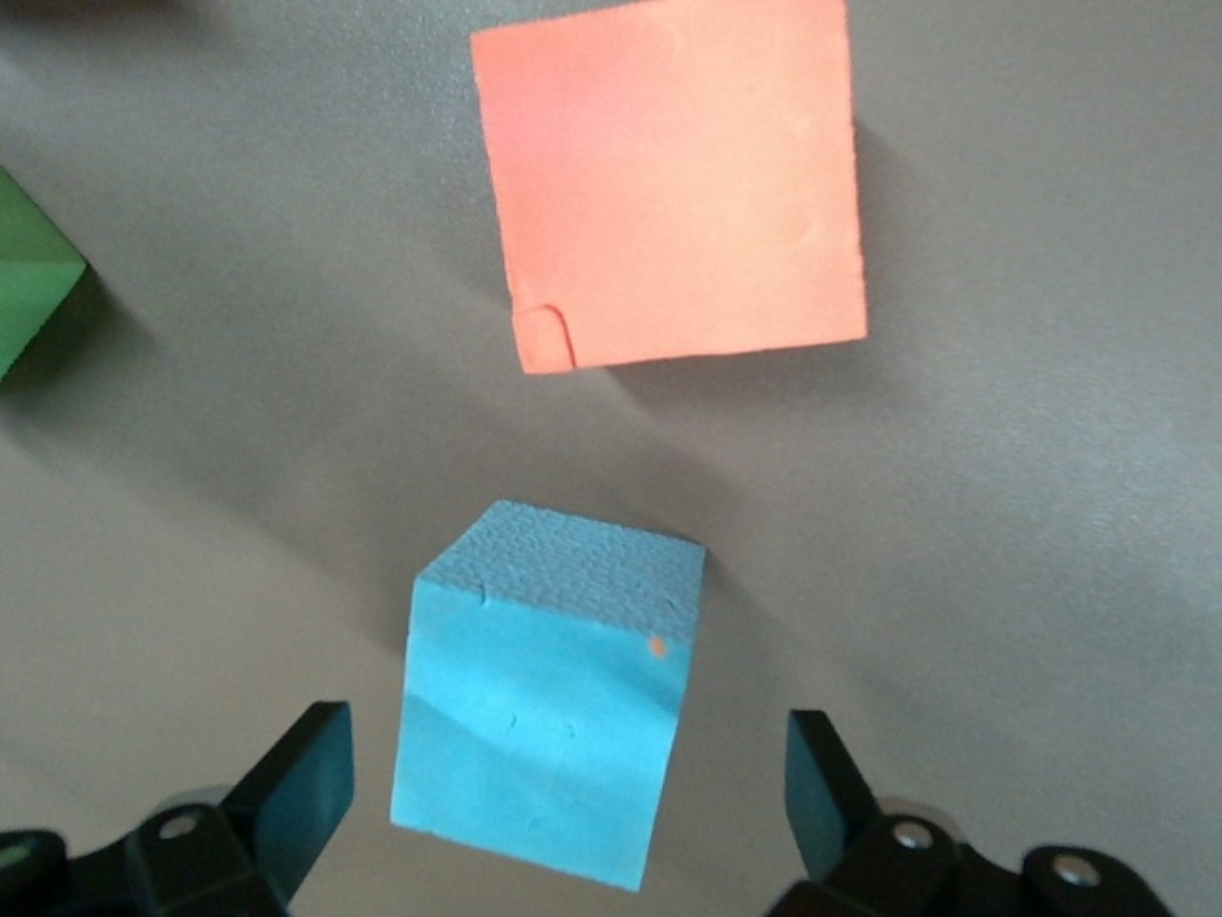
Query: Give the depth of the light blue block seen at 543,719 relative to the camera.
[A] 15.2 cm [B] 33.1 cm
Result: A
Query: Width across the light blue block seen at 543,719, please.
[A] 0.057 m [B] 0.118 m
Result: A
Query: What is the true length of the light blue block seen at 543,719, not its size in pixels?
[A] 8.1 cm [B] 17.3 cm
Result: A
